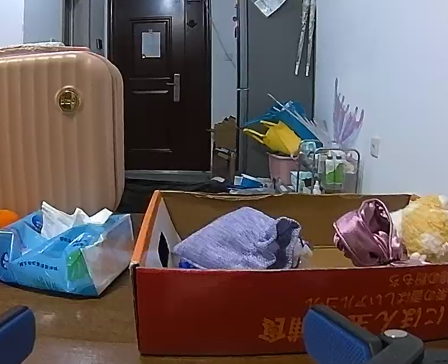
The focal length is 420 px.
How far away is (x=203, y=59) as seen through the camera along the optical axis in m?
4.674

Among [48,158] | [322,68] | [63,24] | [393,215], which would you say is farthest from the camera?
[63,24]

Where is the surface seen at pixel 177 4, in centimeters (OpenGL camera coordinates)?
(-48.1, 203.4, -452.3)

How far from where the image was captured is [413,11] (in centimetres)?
143.3

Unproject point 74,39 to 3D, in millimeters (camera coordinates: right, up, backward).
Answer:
(-1402, 1392, -3748)

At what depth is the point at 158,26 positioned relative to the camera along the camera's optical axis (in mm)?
4573

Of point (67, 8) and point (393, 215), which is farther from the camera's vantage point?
point (67, 8)

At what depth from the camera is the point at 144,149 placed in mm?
4845

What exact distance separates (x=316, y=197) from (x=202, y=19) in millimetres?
4491

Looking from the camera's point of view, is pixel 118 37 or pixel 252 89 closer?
pixel 252 89

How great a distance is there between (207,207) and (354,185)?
5.690 feet

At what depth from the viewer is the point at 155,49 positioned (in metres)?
4.629

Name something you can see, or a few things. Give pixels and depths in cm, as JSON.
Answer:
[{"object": "yellow plush", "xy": [431, 229], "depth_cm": 35.3}, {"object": "pink case", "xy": [18, 135], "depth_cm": 47.3}, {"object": "red cardboard box", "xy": [287, 310], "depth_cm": 28.1}, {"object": "pink satin scrunchie", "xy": [367, 232], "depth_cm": 32.0}, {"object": "blue tissue pack", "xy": [62, 248], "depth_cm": 37.3}, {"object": "purple knit cloth", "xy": [238, 245], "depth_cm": 34.5}]

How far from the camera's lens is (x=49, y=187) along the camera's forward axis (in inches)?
19.23

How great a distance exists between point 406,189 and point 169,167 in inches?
142.62

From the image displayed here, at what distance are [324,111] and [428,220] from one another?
2516mm

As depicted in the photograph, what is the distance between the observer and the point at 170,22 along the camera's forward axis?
4.566 metres

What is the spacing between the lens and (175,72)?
469.7cm
